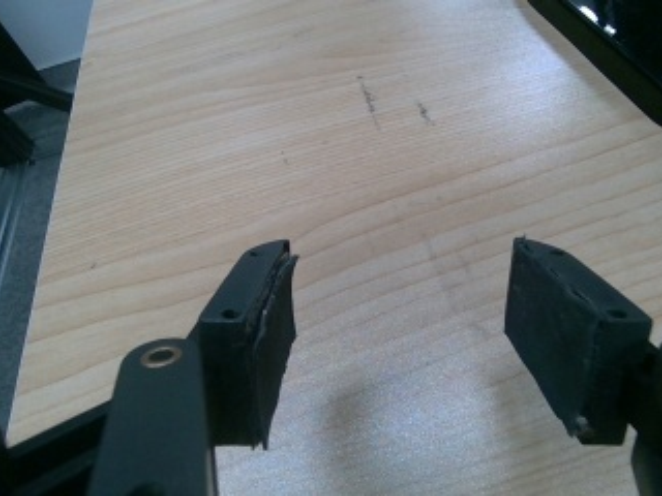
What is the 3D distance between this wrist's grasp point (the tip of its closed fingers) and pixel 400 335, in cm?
3.3

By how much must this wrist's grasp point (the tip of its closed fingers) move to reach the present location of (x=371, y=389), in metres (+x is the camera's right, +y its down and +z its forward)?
(-0.004, 0.034, 0.019)

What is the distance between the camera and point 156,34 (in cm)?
28.0

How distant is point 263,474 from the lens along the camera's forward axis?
4.89 inches

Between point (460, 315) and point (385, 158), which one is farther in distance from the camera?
point (385, 158)

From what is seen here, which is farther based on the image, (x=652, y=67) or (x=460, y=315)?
(x=652, y=67)

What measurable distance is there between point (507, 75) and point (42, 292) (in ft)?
0.703

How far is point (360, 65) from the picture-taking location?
0.223m

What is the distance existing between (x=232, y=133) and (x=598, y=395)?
0.185 meters

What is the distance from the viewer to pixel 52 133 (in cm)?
125.2

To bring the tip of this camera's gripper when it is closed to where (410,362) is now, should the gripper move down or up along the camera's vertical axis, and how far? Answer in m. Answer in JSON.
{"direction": "down", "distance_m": 0.027}

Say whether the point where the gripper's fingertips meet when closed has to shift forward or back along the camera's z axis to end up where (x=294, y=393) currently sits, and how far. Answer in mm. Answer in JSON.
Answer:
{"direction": "forward", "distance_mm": 22}

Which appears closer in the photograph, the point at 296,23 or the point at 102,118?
the point at 102,118

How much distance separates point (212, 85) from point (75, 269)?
11.5cm

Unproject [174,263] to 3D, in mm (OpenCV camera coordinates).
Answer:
(-59, 6, 173)

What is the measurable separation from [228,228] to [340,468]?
98 millimetres

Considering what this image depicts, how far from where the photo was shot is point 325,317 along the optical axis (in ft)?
0.485

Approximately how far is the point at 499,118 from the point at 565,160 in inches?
1.32

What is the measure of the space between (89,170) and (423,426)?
0.186 m

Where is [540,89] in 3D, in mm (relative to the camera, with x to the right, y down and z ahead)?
(91, -69, 189)

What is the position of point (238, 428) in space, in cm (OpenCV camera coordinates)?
(-1.5, 3.0, 7.6)

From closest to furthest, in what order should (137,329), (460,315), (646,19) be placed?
(460,315) → (137,329) → (646,19)

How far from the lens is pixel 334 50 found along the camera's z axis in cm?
23.5

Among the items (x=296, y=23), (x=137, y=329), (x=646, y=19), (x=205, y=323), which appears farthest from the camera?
(x=296, y=23)

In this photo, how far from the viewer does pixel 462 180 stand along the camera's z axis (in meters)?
0.169

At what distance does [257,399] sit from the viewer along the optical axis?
7.5cm

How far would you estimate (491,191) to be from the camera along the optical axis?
0.537ft
